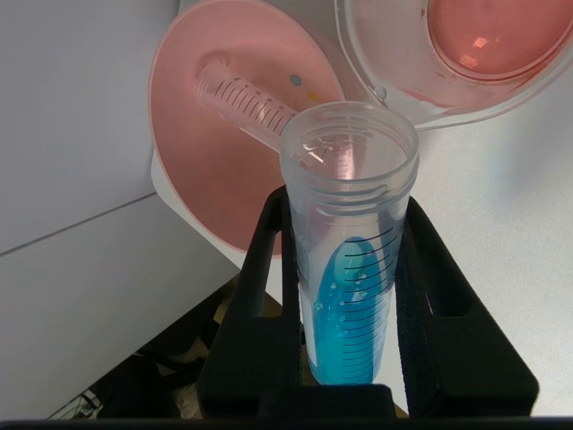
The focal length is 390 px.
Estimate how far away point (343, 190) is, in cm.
9.3
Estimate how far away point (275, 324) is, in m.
0.078
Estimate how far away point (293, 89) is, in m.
0.268
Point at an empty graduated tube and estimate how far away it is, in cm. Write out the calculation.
Position in the image: (244, 107)
Edge pixels: (232, 122), (255, 86)
Size in the image = √((255 − 232)² + (122 − 86)²) = 43 px
True size ≈ 2.7 cm
Distance = focal length × true size / size in the image = 390 × 2.7 / 43 = 24.5 cm
